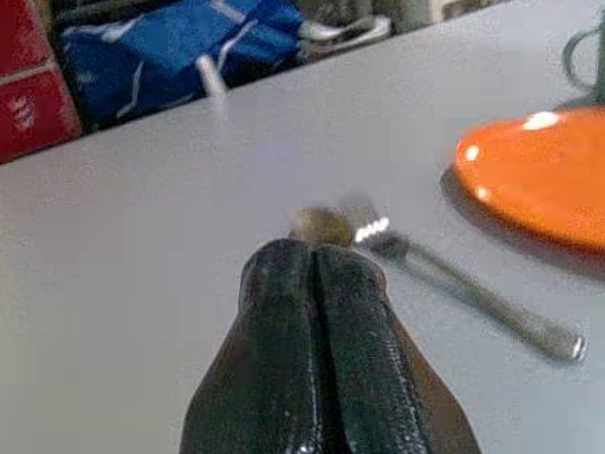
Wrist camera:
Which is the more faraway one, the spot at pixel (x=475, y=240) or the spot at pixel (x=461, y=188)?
The spot at pixel (x=461, y=188).

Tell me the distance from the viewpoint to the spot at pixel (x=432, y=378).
6.9 cm.

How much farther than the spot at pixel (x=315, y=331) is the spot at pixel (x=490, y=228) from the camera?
31.7 cm.

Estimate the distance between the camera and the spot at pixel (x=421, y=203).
43.6 cm.

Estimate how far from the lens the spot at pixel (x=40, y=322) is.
38.9 cm.

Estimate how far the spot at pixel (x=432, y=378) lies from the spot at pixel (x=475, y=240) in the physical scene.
32.6 cm.

